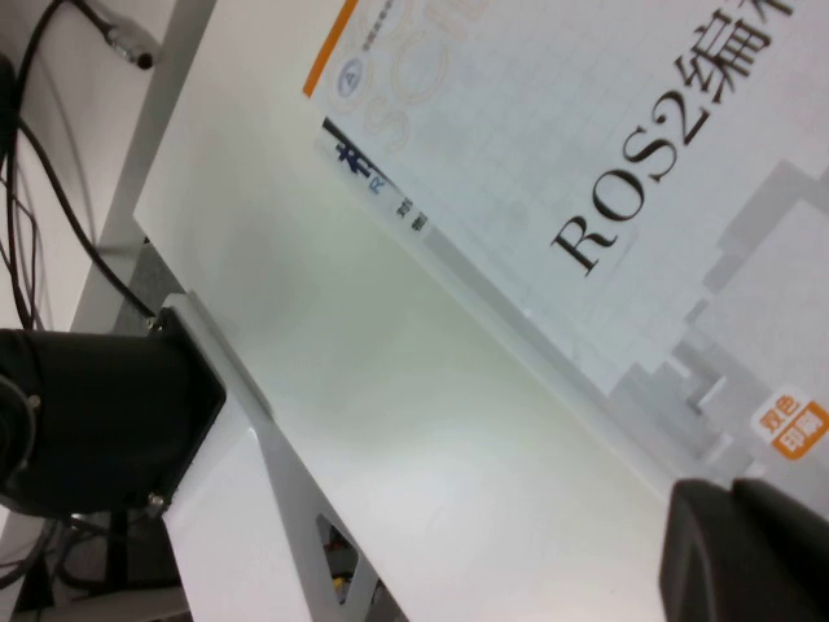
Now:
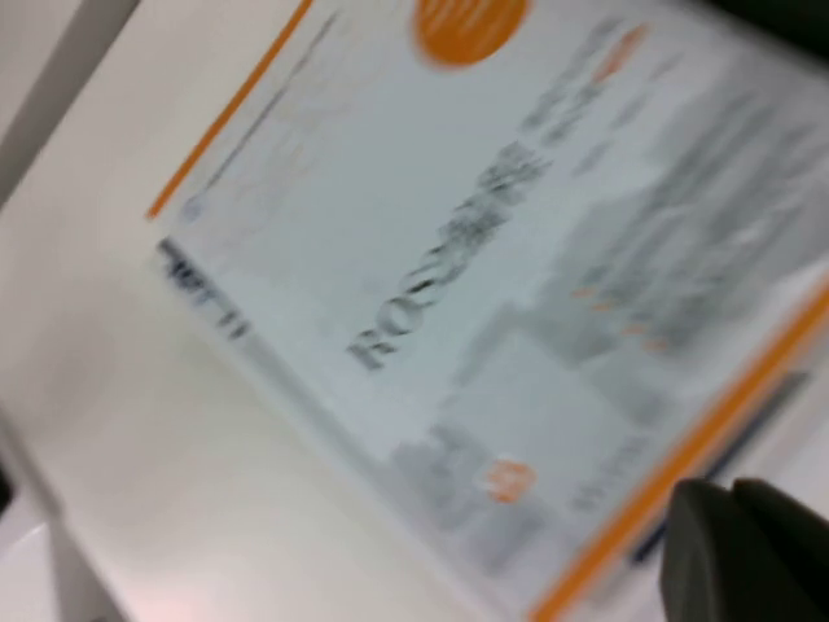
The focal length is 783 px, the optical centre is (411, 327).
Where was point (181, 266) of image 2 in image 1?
[349, 148]
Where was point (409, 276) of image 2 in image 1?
[631, 137]
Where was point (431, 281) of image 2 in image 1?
[664, 142]
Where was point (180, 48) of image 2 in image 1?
out of view
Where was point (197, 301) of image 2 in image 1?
[372, 187]
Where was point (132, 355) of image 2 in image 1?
[315, 250]
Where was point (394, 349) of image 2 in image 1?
[614, 240]
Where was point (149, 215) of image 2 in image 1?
[307, 90]
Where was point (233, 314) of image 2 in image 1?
[410, 202]
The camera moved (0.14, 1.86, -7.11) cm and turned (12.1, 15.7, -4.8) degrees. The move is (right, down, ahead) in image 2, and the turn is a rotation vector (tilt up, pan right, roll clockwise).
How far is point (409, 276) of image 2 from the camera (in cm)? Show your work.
Match in image 1: (631, 137)
Lens distortion: small
With the camera's turn undone = (631, 137) rotated by (-12.1, -15.7, 4.8) degrees = (415, 320)
Parallax in y = 320 - 276 = 44 px
Pixels from centre = 320 - 327 = -7 px
Depth = (focal length * move down - pixels from centre * move ahead) / parallax = (783 * 1.86 - (-7) * (-7.11)) / 44 = (1456.38 - 49.77) / 44 = 1406.61 / 44 = 32.0 cm
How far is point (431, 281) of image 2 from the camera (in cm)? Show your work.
Match in image 1: (664, 142)
Lens distortion: small
With the camera's turn undone = (664, 142) rotated by (-12.1, -15.7, 4.8) degrees = (444, 328)
Parallax in y = 328 - 281 = 47 px
Pixels from centre = 328 - 327 = 1 px
Depth = (focal length * move down - pixels from centre * move ahead) / parallax = (783 * 1.86 - 1 * (-7.11)) / 47 = (1456.38 - (-7.11)) / 47 = 1463.49 / 47 = 31.1 cm
